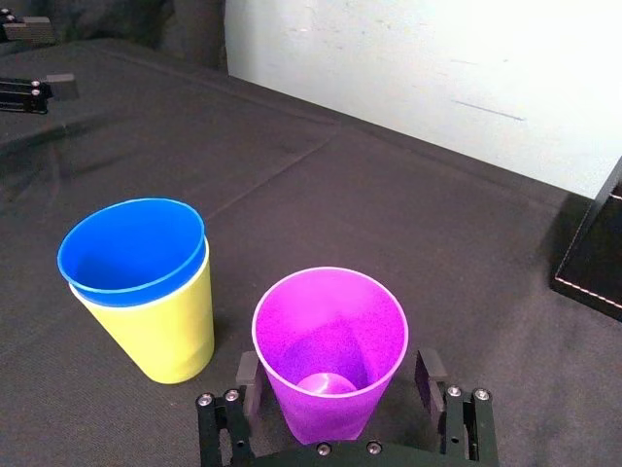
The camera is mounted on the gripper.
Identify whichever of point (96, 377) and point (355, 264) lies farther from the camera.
point (355, 264)

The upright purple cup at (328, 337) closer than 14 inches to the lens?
yes

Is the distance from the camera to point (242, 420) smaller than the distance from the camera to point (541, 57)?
yes

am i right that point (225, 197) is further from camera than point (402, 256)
yes

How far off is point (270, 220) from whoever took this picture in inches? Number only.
13

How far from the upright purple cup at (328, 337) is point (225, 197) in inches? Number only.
8

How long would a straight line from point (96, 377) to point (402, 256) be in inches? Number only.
9

